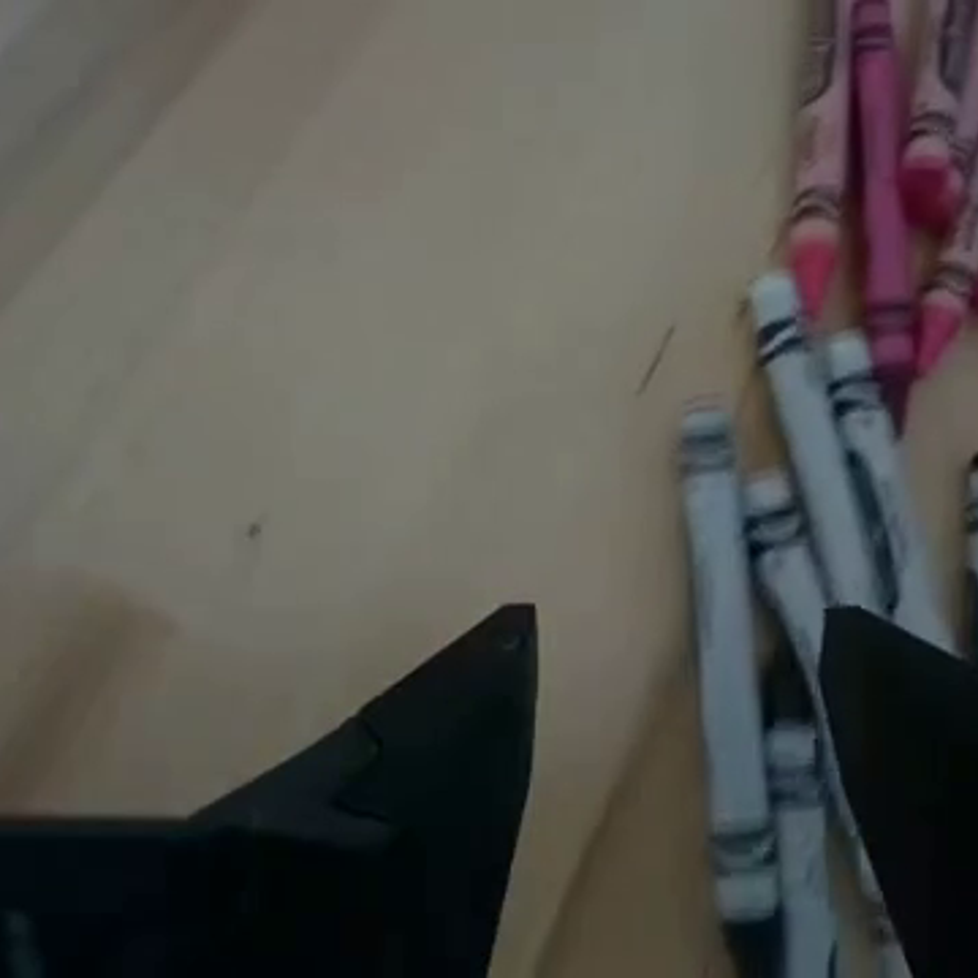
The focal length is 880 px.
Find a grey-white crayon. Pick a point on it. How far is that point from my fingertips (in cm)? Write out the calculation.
Where the fingertips would meet: at (687, 650), depth ≈ 11.0 cm
Grey-white crayon: at (743, 829), depth ≈ 13.0 cm
Forward = object depth - fingertip depth = 13.0 - 11.0 = 2.0 cm
Right of the fingertips ≈ 1.0 cm
Down from the fingertips ≈ 3.0 cm
Total distance = √(forward² + right² + down²) = √(2.0² + 1.0² + 3.0²) = 3.7 cm
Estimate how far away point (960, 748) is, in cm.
7.3
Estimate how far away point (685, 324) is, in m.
0.15
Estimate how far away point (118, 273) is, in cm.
13.7
